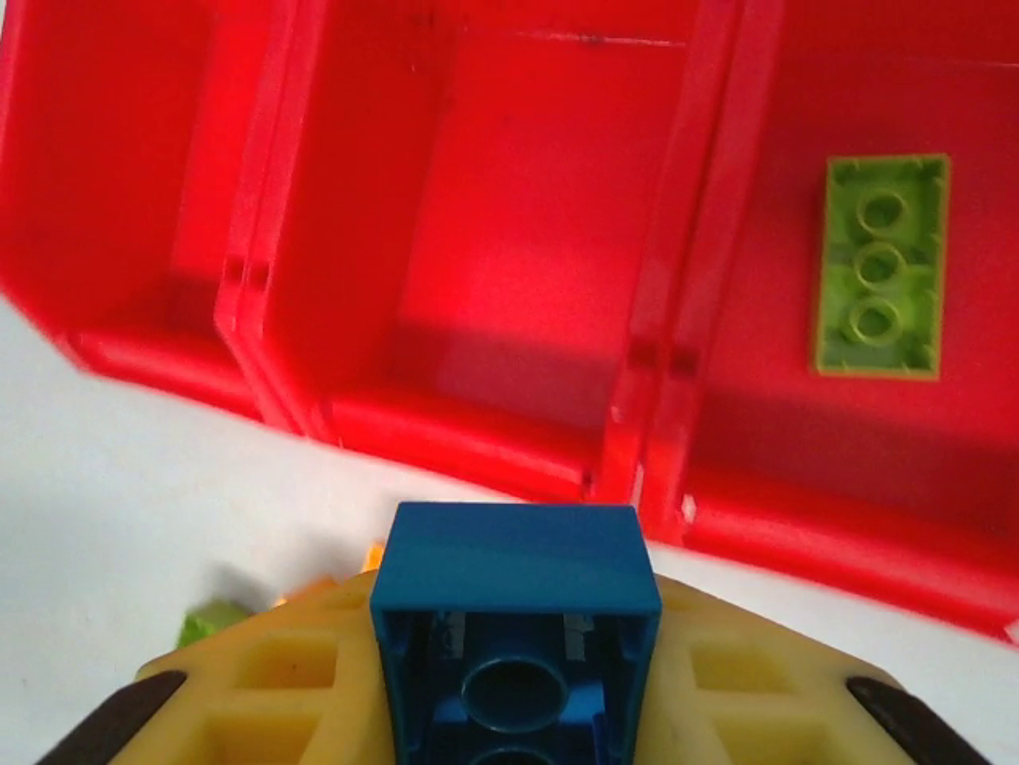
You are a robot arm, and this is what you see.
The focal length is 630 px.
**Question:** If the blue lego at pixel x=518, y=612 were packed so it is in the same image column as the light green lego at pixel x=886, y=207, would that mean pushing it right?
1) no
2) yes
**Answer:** 2

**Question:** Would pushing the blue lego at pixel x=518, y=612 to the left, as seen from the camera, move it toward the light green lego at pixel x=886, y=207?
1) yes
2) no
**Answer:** 2

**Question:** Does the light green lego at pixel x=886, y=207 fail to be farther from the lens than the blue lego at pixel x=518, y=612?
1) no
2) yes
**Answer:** 1

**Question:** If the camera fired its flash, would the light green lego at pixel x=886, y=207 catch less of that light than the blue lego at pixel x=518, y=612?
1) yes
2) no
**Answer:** 1

